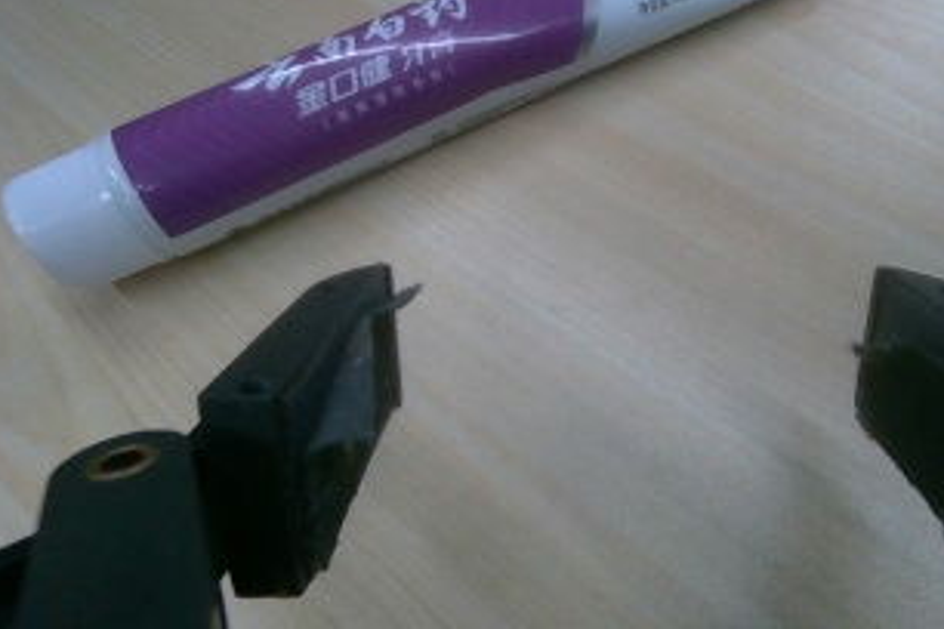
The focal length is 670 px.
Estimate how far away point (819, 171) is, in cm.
15.3
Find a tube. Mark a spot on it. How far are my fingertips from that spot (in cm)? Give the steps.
Where the fingertips would meet: pixel (619, 297), depth ≈ 11.2 cm
Tube: pixel (377, 60), depth ≈ 14.5 cm
Forward = object depth - fingertip depth = 14.5 - 11.2 = 3.3 cm
Right of the fingertips ≈ -5.0 cm
Down from the fingertips ≈ -5.0 cm
Distance = sqrt(forward^2 + right^2 + down^2) = sqrt(3.3^2 + (-5.0)^2 + (-5.0)^2) = 7.8 cm
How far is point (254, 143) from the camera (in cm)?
13.9
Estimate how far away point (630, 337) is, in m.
0.136
